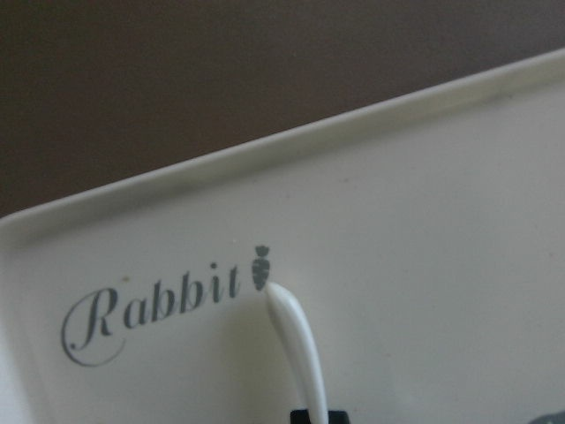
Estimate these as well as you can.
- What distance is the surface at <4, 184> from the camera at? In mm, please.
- I'd say 159 mm.
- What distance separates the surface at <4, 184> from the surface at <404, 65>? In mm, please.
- About 163 mm apart.
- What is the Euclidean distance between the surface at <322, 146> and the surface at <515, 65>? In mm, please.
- 81 mm or so.
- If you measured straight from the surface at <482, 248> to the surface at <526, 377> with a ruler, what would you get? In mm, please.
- Around 53 mm.
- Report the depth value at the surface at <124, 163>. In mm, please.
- The depth is 159 mm.
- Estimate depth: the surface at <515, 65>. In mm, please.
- Roughly 158 mm.
